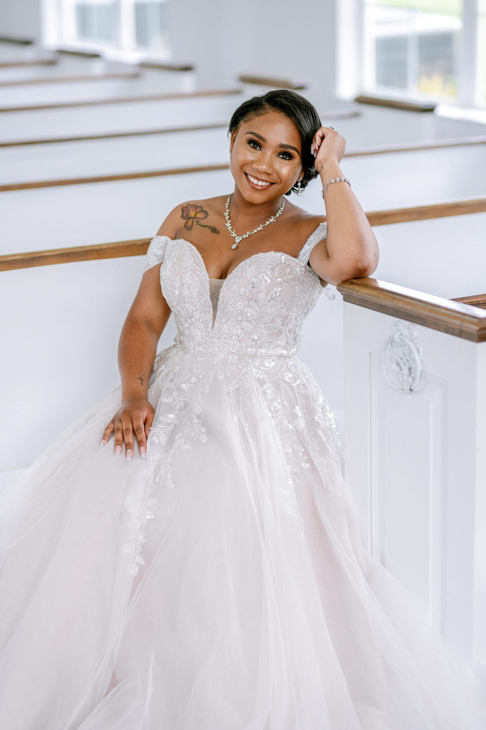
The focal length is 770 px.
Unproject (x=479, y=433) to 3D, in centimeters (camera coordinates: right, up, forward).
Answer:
(40, -12, 130)

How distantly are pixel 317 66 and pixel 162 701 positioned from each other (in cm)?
533

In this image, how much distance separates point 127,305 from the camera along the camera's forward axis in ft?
7.26

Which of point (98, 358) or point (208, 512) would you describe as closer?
point (208, 512)

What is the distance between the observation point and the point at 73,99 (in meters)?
5.80

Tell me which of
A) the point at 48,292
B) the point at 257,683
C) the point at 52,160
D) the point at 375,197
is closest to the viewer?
the point at 257,683

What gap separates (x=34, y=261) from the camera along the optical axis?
2.06 meters

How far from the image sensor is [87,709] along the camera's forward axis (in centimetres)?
132

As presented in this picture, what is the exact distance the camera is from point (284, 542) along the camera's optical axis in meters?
1.46

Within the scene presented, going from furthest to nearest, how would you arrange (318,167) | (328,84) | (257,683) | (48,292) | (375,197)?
(328,84)
(375,197)
(48,292)
(318,167)
(257,683)

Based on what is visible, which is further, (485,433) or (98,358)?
(98,358)

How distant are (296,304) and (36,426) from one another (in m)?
0.88

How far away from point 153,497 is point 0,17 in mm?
9894

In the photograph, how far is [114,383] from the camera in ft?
7.38

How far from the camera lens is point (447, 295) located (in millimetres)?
2412

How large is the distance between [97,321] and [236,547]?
98 centimetres

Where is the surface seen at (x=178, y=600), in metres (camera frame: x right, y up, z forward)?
(-0.12, -0.42, 1.39)

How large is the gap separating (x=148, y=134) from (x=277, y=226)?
2366mm

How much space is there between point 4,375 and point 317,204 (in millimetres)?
1294

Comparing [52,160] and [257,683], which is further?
[52,160]

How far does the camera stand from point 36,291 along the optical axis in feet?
6.91

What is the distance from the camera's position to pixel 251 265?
5.70ft

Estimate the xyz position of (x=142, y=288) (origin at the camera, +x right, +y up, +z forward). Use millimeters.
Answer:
(-252, 192, 1935)
